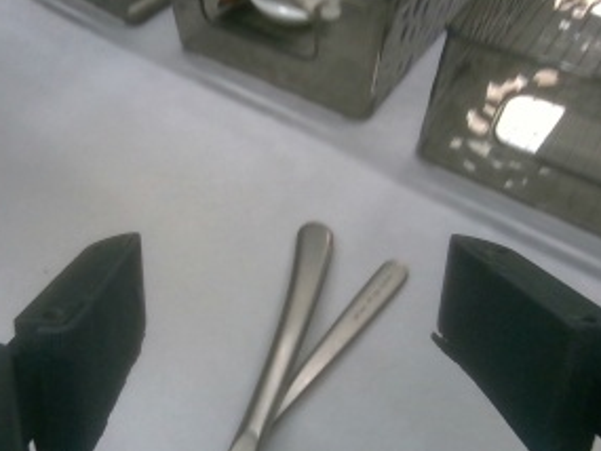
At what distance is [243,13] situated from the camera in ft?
0.876

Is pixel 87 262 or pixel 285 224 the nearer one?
pixel 87 262

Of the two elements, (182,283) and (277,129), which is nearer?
(182,283)

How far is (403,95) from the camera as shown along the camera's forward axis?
11.47 inches

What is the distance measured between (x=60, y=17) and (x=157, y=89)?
0.134m

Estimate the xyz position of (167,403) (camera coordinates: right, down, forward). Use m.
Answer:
(-0.056, 0.075, 0.186)

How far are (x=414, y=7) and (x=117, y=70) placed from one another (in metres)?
0.198

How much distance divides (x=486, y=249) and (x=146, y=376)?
0.155m

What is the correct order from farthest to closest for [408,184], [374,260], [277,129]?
[277,129] > [408,184] > [374,260]

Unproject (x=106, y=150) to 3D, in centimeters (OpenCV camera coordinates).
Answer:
(-11.8, -4.6, 26.8)

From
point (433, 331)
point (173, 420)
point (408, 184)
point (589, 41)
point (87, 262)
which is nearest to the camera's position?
point (87, 262)

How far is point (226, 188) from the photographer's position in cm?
25.1

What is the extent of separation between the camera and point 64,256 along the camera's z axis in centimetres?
22.6

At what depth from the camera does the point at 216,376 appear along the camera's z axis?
0.635 ft

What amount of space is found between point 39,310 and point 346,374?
0.499ft

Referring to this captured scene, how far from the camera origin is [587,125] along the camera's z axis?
19.7 cm

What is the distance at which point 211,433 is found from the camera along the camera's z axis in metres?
0.180

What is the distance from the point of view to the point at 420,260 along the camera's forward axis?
8.92 inches

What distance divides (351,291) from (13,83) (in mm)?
277

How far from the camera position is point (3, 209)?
24.3 cm

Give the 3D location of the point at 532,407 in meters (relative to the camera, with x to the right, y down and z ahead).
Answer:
(0.037, 0.029, 0.078)

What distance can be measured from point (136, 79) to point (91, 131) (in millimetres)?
54

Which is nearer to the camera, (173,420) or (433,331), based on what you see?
(173,420)
